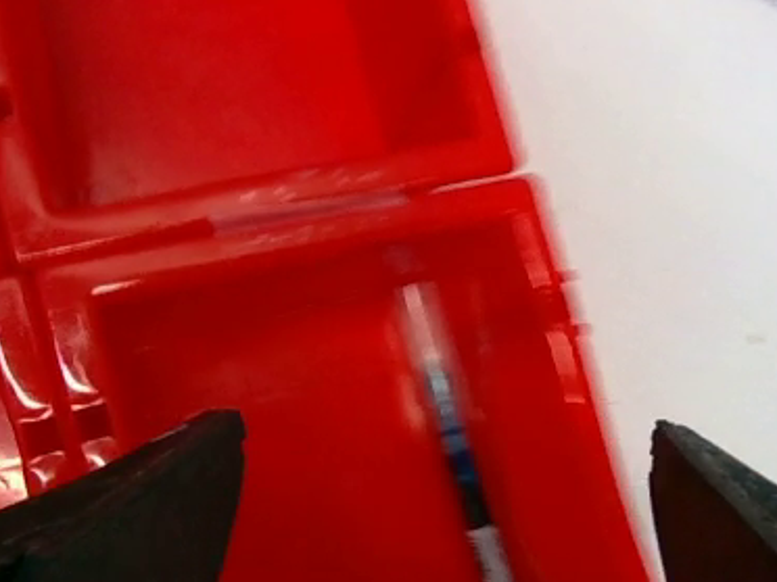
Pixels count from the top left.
the red tray at (155, 117) lateral offset from jaws (cm; count right as positive) = -9.4
depth to the red tray at (155, 117) (cm) = 25.4
